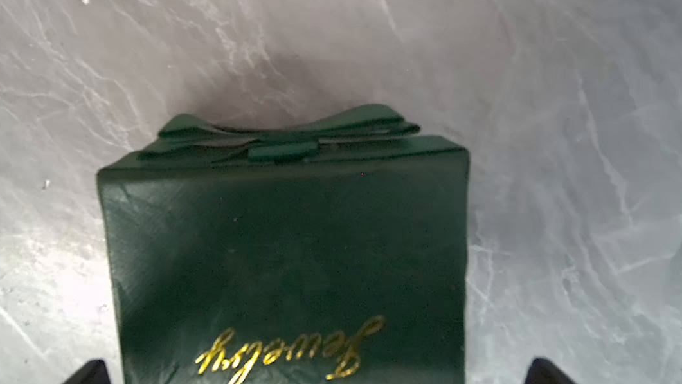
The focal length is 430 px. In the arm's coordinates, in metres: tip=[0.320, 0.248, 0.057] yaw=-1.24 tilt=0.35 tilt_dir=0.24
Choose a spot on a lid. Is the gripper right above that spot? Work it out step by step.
Lid: at (288, 295)
Spot straight below the gripper: (319, 378)
Gap right in the picture ~ -0.007 m
Gap up in the picture ~ 0.019 m
Picture right, in the arm's axes = (cos(yaw), sin(yaw)) = (cos(-1.24), sin(-1.24)) = (0.325, -0.946)
Picture up, in the arm's axes = (-sin(yaw), cos(yaw)) = (0.946, 0.325)
Move = gap right * picture right + gap up * picture up = -0.007 * (0.325, -0.946) + 0.019 * (0.946, 0.325) = (0.016, 0.013) m
New position = tip + move = (0.320, 0.248) + (0.016, 0.013) = (0.336, 0.261) m
Distance to move = sqrt(0.016**2 + 0.013**2) = 0.021 m
Lined up (within 0.02 m)? 0.021 >= 0.02, so no
